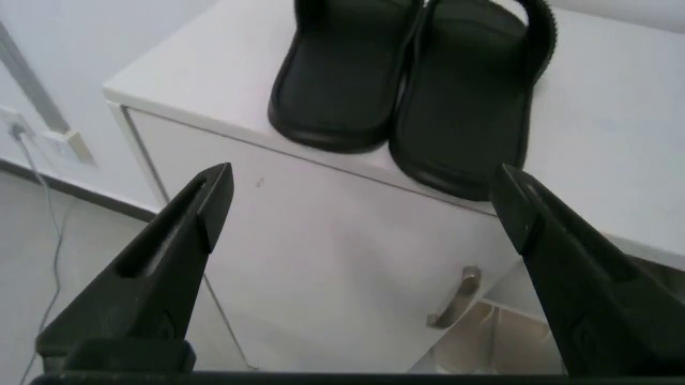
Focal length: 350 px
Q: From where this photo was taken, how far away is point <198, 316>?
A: 87.8 cm from the camera.
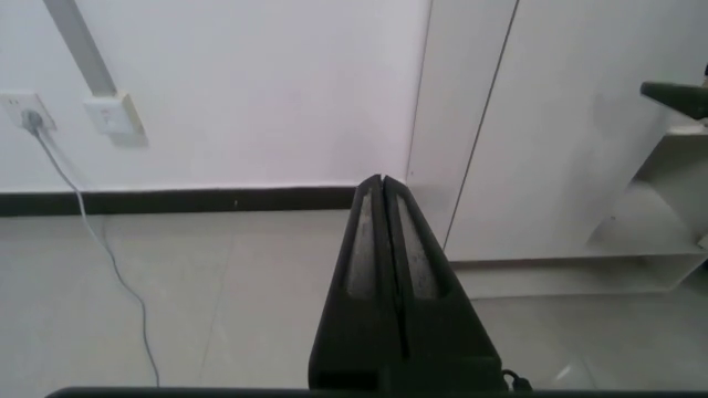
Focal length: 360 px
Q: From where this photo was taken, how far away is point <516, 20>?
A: 32.4 cm from the camera.
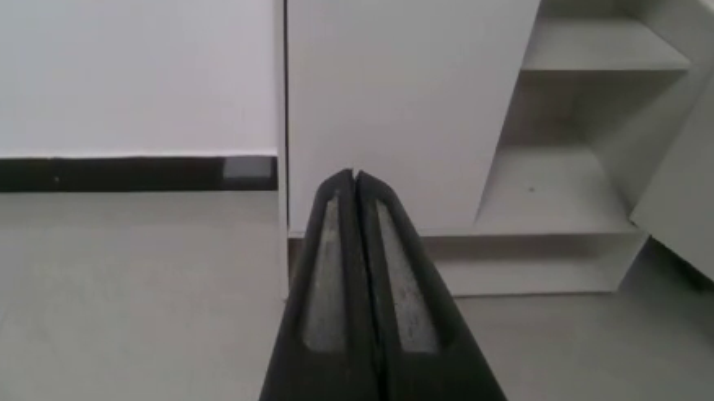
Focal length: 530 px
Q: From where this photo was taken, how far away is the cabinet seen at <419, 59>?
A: 52.0 cm from the camera.
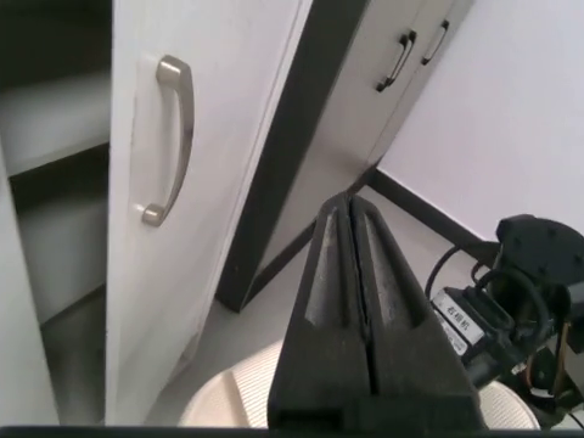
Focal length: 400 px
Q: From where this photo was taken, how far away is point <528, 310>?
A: 26.4 cm from the camera.
